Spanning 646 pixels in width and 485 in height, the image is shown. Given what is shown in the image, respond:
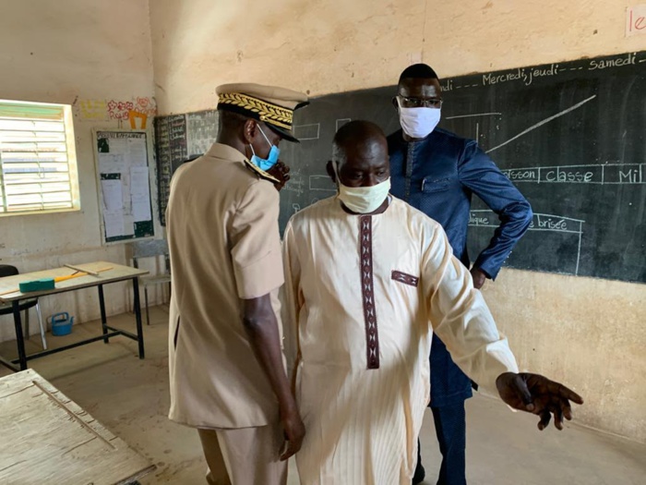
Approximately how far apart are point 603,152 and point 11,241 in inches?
188

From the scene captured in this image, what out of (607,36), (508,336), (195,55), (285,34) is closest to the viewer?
(607,36)

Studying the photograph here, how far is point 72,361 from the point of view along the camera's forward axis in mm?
3793

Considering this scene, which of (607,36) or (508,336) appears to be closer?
(607,36)

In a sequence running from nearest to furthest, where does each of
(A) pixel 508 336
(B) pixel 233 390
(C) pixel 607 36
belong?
(B) pixel 233 390 → (C) pixel 607 36 → (A) pixel 508 336

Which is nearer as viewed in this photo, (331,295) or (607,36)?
(331,295)

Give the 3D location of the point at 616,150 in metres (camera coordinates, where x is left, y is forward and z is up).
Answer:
(-1.52, 2.38, 0.48)

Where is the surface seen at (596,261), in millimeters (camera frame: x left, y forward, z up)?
(-1509, 2527, -107)

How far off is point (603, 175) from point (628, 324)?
0.82 metres

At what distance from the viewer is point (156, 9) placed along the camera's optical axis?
4984mm

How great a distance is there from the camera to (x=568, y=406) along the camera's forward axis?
2.81 feet

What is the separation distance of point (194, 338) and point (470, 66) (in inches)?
96.6

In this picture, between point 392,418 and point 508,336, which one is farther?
point 508,336

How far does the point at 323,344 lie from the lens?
1.30 metres

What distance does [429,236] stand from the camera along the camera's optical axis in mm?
1306

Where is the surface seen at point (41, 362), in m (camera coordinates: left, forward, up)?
(2.31, 3.77, -0.99)

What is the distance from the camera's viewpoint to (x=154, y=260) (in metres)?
5.36

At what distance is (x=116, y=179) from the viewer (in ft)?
16.3

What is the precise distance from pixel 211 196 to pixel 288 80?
3.03 meters

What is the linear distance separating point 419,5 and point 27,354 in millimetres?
4134

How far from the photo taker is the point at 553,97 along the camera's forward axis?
8.36 ft

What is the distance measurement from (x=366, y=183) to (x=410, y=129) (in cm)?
62

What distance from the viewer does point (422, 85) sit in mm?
1796
